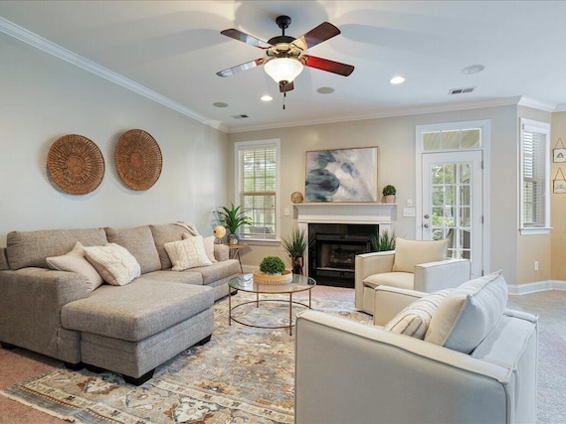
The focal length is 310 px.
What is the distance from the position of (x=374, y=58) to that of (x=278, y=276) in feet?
7.79

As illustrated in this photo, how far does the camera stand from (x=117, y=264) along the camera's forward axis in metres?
2.73

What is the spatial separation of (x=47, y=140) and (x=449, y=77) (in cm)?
428

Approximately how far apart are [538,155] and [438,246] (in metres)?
2.67

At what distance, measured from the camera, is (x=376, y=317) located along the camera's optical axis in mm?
2093

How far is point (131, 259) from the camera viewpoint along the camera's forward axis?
2.93m

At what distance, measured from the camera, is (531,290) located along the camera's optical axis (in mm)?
4381

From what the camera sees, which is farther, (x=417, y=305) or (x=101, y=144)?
(x=101, y=144)

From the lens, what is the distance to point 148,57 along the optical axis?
3067 mm

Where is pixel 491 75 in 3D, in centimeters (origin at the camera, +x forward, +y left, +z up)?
(350, -236, 154)

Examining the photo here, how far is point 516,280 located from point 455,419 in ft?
14.2

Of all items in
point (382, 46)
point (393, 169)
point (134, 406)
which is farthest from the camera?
point (393, 169)

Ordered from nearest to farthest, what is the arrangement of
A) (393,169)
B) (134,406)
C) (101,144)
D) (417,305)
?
(417,305) → (134,406) → (101,144) → (393,169)

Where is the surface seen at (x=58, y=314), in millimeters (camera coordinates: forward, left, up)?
(2131, 1567, -714)

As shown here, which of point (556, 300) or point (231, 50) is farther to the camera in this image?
point (556, 300)

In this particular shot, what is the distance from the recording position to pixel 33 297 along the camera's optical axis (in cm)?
223

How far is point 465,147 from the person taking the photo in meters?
4.45

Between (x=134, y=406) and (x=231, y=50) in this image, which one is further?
(x=231, y=50)

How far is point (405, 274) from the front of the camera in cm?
327

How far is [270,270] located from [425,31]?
2531 millimetres

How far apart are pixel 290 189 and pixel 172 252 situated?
2.43 meters

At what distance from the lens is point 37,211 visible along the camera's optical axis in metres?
2.80

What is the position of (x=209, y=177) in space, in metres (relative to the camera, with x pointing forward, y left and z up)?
(5.27, 1.27, 0.60)
